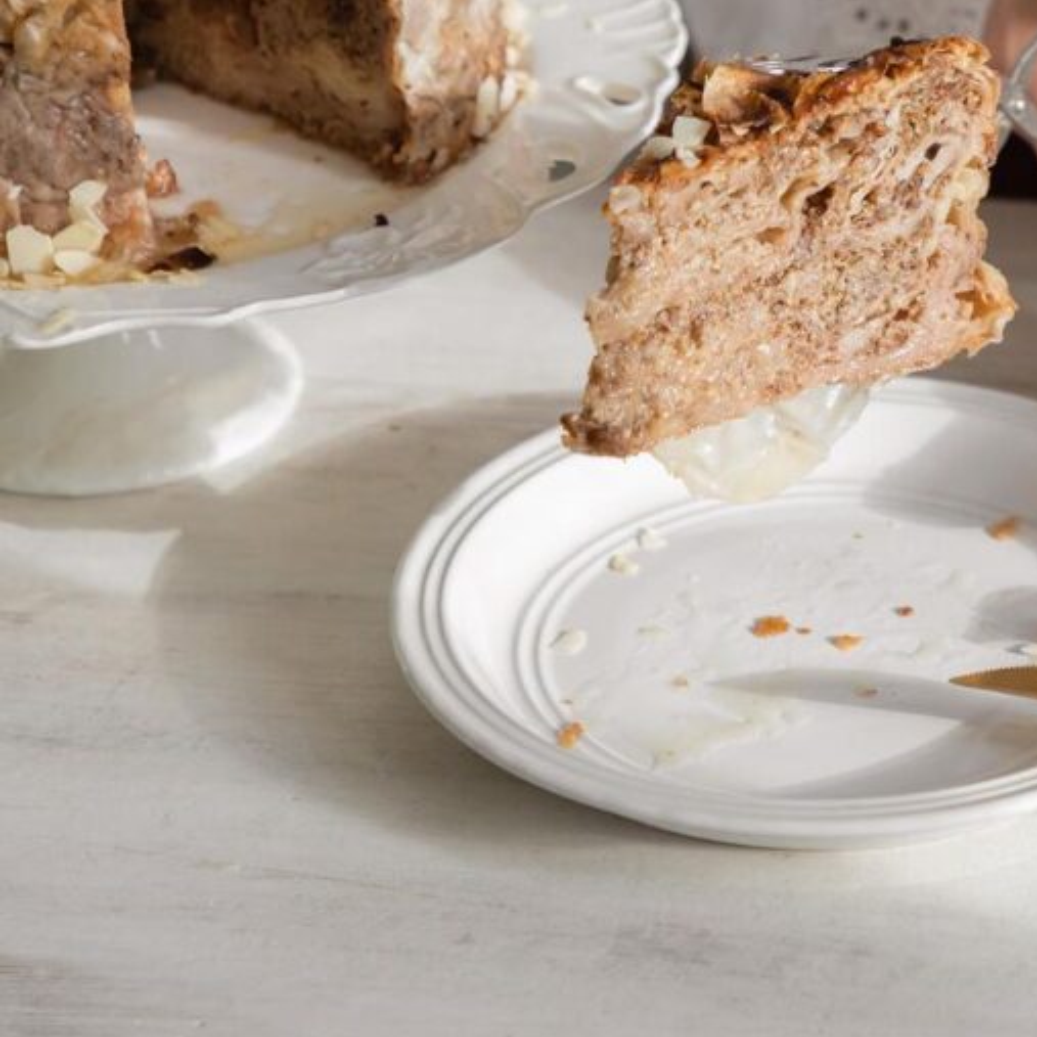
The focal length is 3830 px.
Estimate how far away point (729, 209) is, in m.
0.921
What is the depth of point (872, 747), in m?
0.908
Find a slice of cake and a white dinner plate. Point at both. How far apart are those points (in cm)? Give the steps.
Slice of cake: pixel (796, 242), depth ≈ 93.8 cm
White dinner plate: pixel (821, 567), depth ≈ 97.8 cm
Offset across the image ≈ 8.5 cm
Depth offset = 97.8 − 93.8 = 4.0 cm
Distance = √(offset across the image² + depth offset²) = √(8.5² + 4.0²) = 9.4 cm
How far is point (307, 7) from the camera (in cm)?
111.1
